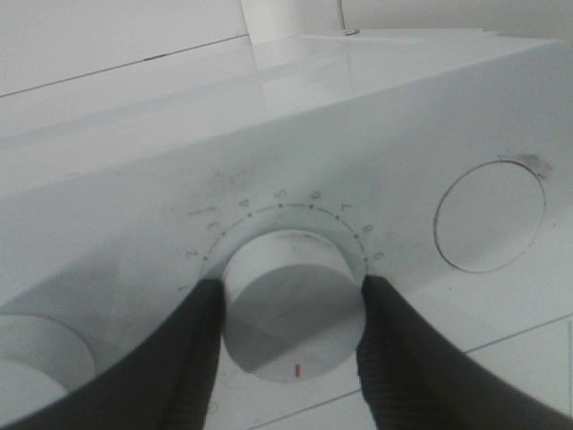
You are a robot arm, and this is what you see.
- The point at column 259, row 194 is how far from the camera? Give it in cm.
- Estimated at 11.5cm.
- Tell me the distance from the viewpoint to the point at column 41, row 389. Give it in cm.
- Approximately 10.4cm.
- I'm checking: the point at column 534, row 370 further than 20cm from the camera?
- no
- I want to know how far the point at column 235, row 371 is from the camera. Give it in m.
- That's 0.133m.
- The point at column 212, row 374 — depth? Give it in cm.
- Around 10.9cm.
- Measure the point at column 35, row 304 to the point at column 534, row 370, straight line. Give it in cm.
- Just about 15.9cm.
